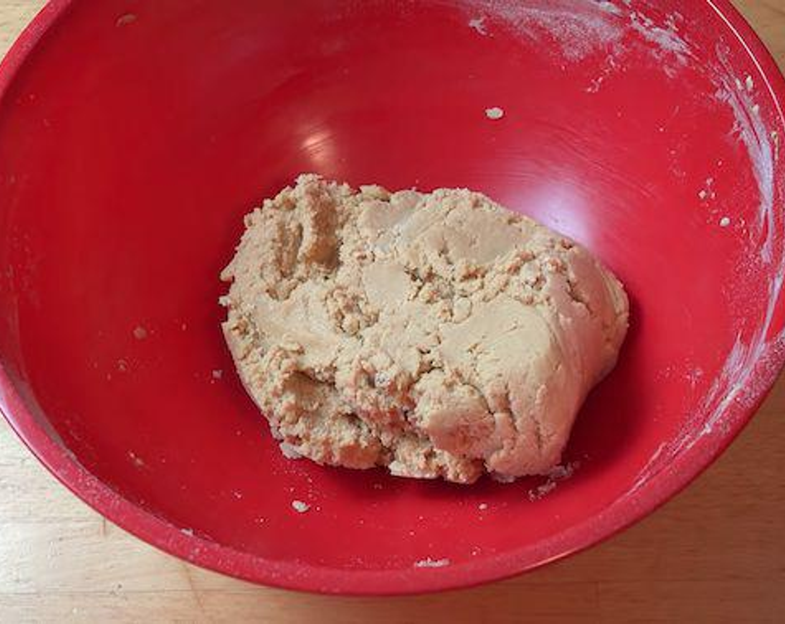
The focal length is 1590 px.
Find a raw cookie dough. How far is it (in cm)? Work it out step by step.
Position in the image: (416, 331)
Opposite edges: (224, 297), (611, 366)
Apparent span = sqrt((611 - 224)^2 + (366 - 297)^2) = 393 px
True span ≈ 14.0 cm
Distance from the camera = focal length * true span / apparent span = 1590 * 14.0 / 393 = 56.6 cm
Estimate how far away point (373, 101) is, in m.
0.63
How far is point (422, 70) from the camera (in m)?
0.62
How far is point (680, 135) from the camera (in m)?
0.58
